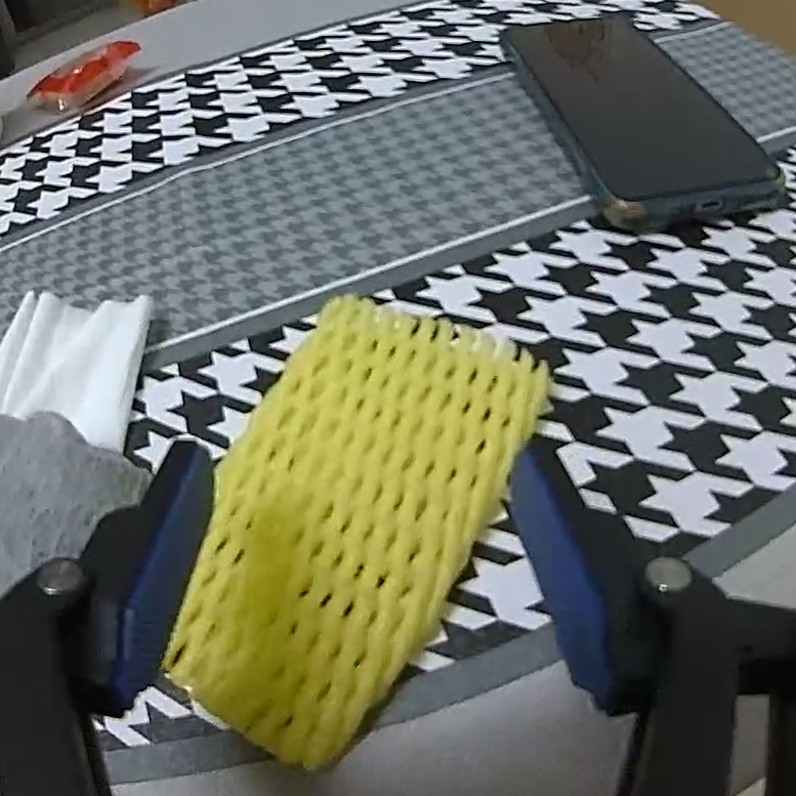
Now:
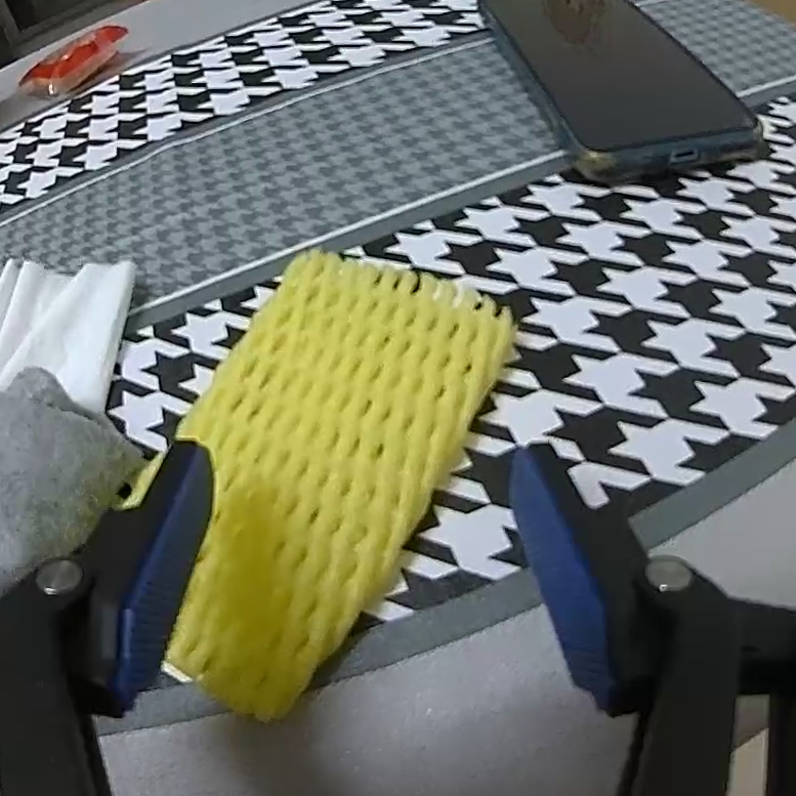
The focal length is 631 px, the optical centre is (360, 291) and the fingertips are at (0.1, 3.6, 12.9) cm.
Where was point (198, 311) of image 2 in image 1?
[224, 351]
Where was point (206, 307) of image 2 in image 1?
[233, 347]
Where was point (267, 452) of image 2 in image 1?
[310, 503]
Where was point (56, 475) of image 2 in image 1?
[86, 520]
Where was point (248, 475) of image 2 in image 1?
[291, 527]
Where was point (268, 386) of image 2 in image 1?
[308, 436]
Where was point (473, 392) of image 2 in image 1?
[512, 446]
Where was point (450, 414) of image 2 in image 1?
[489, 468]
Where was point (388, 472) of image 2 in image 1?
[432, 527]
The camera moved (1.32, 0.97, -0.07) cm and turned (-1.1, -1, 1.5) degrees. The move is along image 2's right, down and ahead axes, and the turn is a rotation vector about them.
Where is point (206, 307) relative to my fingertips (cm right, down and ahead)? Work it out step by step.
Match in image 1: (233, 347)
Lens distortion: small
Corrected for the turn = (233, 347) rotated by (1.1, 1, -1.5) degrees = (246, 338)
Parallax in x = 246 - 206 = 40 px
Pixels from centre = 246 - 360 = -114 px
Depth = (focal length * move right - pixels from centre * move ahead) / parallax = (631 * 1.32 - (-114) * (-0.07)) / 40 = (832.92 - 7.98) / 40 = 824.94 / 40 = 20.6 cm
Right of the camera: about -5.2 cm
Down from the camera: about 0.5 cm
Offset = (right, down, depth) - fingertips = (-5.2, 0.5, 20.6) - (0.1, 3.6, 12.9) = (-5.3, -3.1, 7.7) cm
Between the fingers? no
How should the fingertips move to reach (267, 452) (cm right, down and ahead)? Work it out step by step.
Match in image 1: (310, 503)
Lens distortion: small
Corrected for the turn = (310, 503) rotated by (1.1, 1, -1.5) degrees = (327, 490)
Parallax in x = 327 - 267 = 60 px
Pixels from centre = 327 - 360 = -33 px
Depth = (focal length * move right - pixels from centre * move ahead) / parallax = (631 * 1.32 - (-33) * (-0.07)) / 60 = (832.92 - 2.31) / 60 = 830.61 / 60 = 13.8 cm
Right of the camera = (x - centre x) * depth / focal length = (267 - 360) * 13.8 / 631 = -2.0 cm
Down from the camera = (y - centre y) * depth / focal length = (452 - 291) * 13.8 / 631 = 3.5 cm
Offset = (right, down, depth) - fingertips = (-2.0, 3.5, 13.8) - (0.1, 3.6, 12.9) = (-2.1, -0.1, 0.9) cm
Between the fingers? maybe
